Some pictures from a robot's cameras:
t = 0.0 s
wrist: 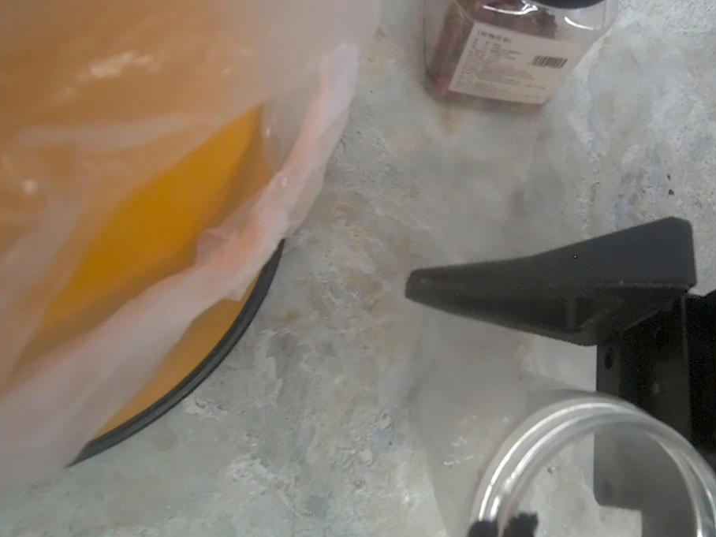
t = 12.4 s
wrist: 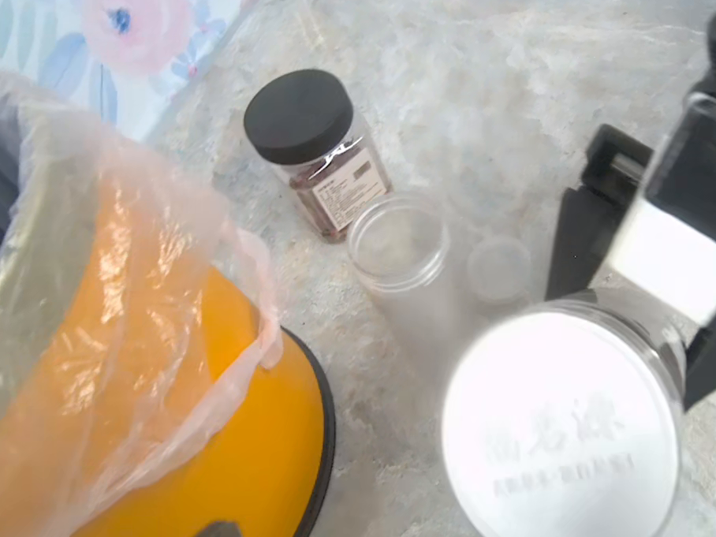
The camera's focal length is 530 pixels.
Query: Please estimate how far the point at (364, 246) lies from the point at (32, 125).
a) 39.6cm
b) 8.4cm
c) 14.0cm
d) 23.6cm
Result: c
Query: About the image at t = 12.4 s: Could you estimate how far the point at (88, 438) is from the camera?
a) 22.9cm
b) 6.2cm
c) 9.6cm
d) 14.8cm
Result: a
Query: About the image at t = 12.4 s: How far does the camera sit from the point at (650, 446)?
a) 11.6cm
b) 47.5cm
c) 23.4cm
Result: a
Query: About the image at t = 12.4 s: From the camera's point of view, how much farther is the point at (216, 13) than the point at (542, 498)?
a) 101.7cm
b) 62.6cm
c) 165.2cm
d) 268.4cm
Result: b
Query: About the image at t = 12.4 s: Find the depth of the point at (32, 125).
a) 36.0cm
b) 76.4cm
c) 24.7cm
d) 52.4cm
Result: c
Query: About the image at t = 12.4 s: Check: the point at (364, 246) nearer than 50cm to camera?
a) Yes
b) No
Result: a
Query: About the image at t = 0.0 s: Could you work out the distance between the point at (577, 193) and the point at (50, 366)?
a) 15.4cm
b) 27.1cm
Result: b
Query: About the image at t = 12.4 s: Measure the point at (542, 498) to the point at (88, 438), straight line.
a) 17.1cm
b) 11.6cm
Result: a
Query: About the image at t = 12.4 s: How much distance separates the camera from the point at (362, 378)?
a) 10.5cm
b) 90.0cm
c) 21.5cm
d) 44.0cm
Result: d
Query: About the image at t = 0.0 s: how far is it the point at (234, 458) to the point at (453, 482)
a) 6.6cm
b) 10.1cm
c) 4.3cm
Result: b
